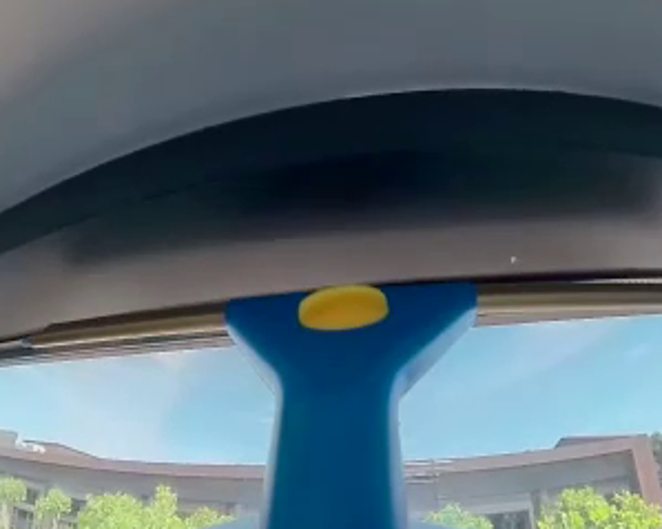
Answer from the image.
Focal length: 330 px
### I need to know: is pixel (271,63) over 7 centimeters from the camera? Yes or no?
yes

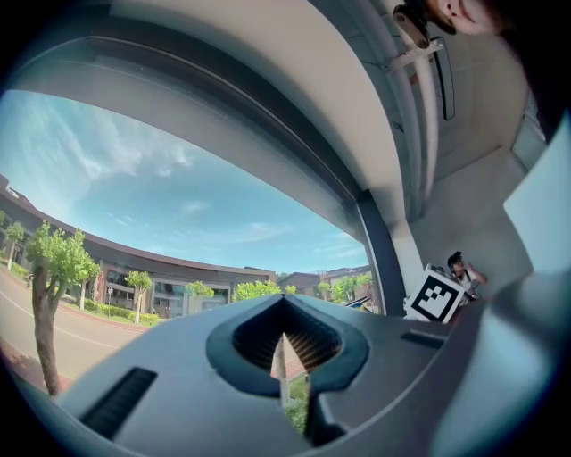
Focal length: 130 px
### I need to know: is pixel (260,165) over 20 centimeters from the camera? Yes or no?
yes

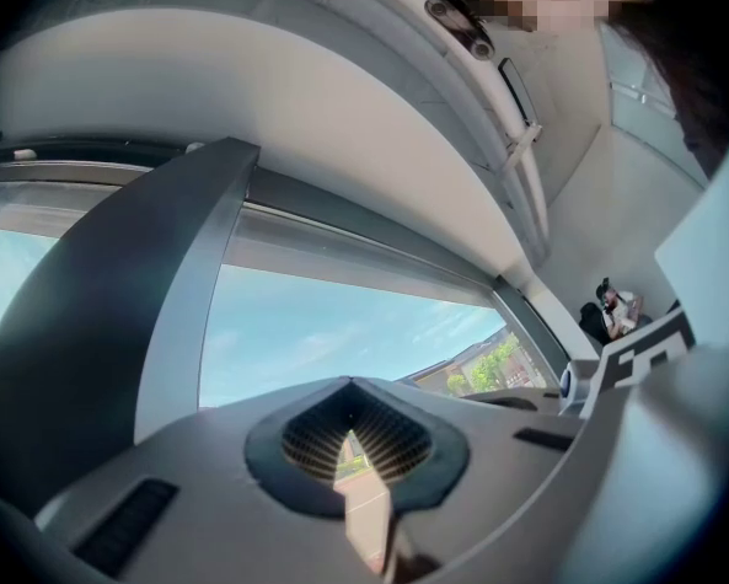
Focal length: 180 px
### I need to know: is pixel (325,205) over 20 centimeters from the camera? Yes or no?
yes

